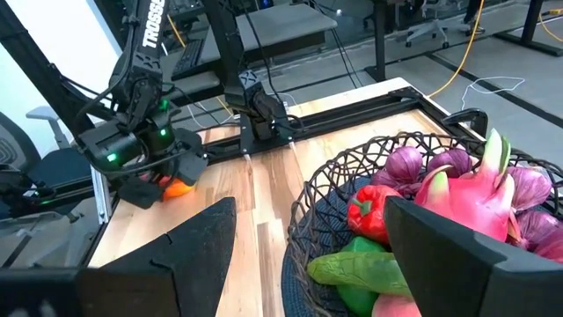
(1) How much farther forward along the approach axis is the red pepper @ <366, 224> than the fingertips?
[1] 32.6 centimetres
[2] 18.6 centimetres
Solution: 2
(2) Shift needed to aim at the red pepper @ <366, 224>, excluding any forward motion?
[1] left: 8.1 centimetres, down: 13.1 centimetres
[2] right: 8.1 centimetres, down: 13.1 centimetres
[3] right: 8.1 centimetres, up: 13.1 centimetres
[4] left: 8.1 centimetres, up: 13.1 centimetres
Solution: 2
